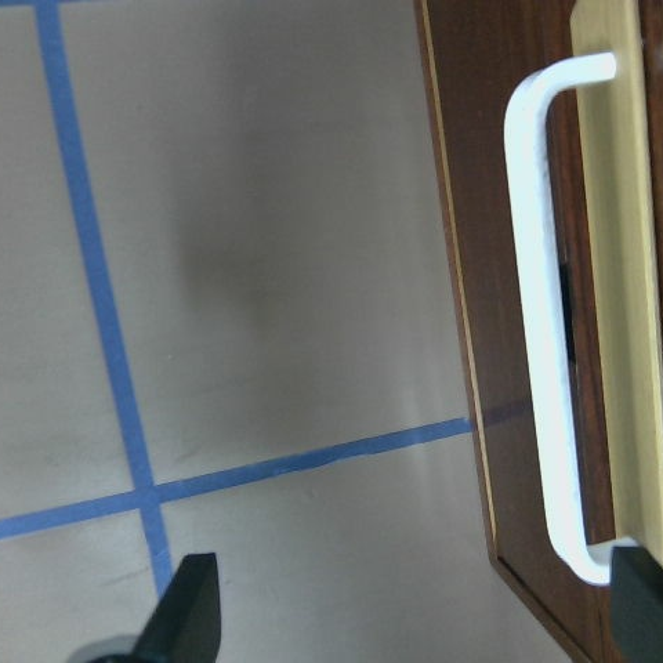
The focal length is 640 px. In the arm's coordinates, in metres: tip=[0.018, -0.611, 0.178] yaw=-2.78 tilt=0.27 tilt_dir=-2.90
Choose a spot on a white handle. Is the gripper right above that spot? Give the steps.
White handle: at (526, 109)
Spot straight below the gripper: (289, 393)
Gap right in the image ≈ 0.047 m
Gap up in the image ≈ 0.117 m
Image right, in the arm's axes = (cos(yaw), sin(yaw)) = (cos(-2.78), sin(-2.78)) = (-0.935, -0.354)
Image up, in the arm's axes = (-sin(yaw), cos(yaw)) = (0.354, -0.935)
Move = gap right × image right + gap up × image up = 0.047 × (-0.935, -0.354) + 0.117 × (0.354, -0.935) = (-0.003, -0.126) m
New position = tip + move = (0.018, -0.611) + (-0.003, -0.126) = (0.015, -0.737) m
Distance to move = √((-0.003)² + (-0.126)²) = 0.126 m
Lined up (within 0.02 m)? 0.126 ≥ 0.02, so no
